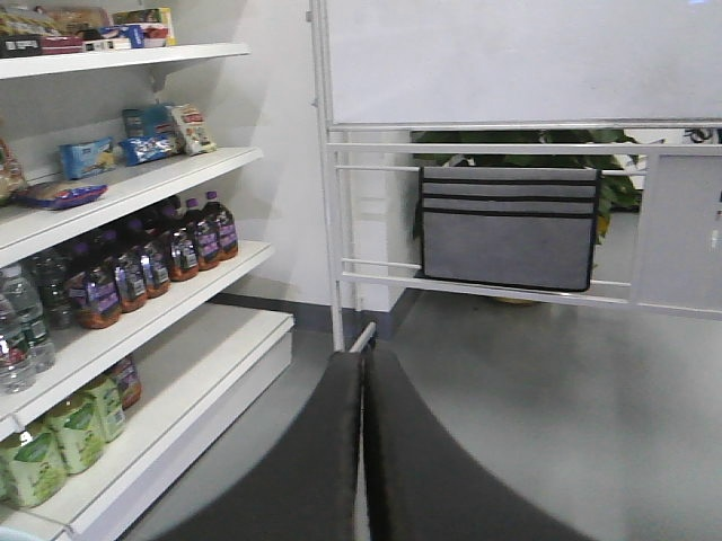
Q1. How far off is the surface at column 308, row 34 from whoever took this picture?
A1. ~65.9 inches.

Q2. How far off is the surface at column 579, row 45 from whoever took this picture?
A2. ~44.5 inches.

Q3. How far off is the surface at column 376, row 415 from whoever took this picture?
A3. ~3.6 inches.

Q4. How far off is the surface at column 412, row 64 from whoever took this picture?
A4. ~49.7 inches.

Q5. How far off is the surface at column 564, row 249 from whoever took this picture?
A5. ~50.5 inches.

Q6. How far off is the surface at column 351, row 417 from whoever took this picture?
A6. ~3.5 inches.

